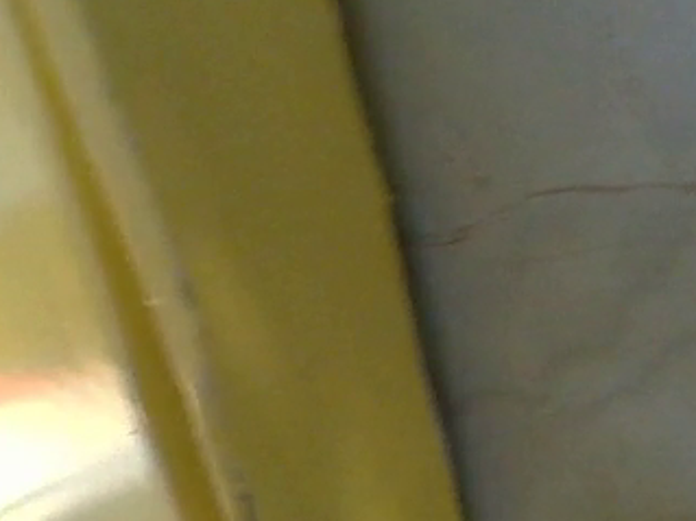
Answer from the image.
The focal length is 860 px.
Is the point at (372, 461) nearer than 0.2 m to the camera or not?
Yep

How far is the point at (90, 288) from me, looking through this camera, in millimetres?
85 mm

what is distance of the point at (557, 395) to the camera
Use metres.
0.089 m

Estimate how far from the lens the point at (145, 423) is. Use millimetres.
85 mm

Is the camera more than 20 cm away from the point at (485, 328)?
Nope

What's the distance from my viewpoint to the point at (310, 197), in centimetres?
8.2 cm

